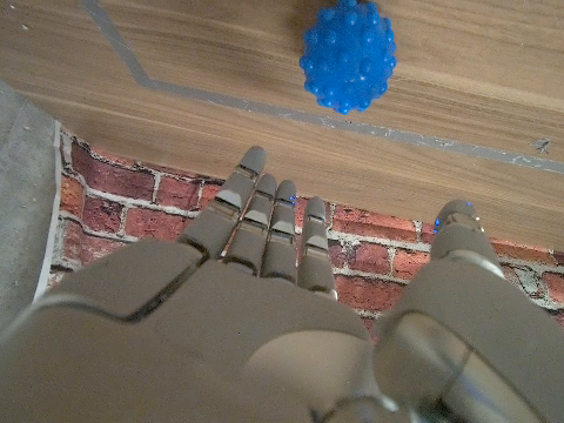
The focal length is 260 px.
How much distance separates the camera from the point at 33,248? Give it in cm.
46.1 cm.
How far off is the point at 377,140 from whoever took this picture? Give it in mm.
301 mm.
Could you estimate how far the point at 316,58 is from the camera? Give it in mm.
159 mm.
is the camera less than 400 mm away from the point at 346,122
Yep.
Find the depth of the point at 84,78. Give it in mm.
330 mm.
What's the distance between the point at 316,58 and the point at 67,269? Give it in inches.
18.8 in.
